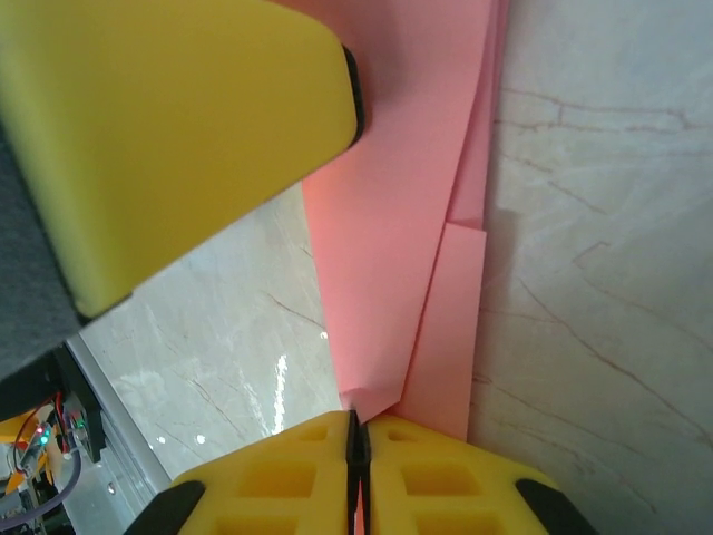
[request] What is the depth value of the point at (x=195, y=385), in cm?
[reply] 17.0 cm, roughly.
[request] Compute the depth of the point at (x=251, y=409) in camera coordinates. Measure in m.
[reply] The camera is 0.139 m from the point at (x=251, y=409).
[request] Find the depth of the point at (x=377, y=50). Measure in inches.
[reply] Around 2.7 in.
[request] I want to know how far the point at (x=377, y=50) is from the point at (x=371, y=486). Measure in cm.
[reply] The distance is about 6.6 cm.
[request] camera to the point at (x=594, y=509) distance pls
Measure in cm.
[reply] Around 6.4 cm.
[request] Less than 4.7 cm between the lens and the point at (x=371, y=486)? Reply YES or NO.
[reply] NO
